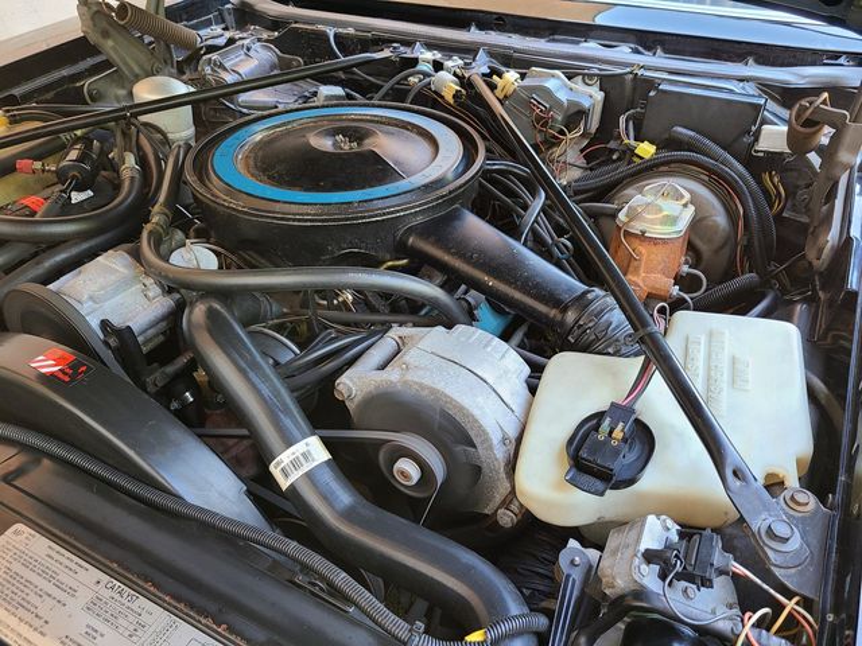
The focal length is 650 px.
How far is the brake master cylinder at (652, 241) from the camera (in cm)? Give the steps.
Edge pixels: (668, 181), (641, 301)
Actual span ≈ 16.2 cm
Apparent span = √((668 − 641)² + (301 − 181)²) = 123 px
Depth = focal length × actual span / apparent span = 650 × 16.2 / 123 = 85.6 cm
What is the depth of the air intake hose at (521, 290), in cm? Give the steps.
Edge pixels: (420, 223), (641, 353)
Actual span ≈ 30.2 cm
Apparent span = √((641 − 420)² + (353 − 223)²) = 256 px
Depth = focal length × actual span / apparent span = 650 × 30.2 / 256 = 76.7 cm
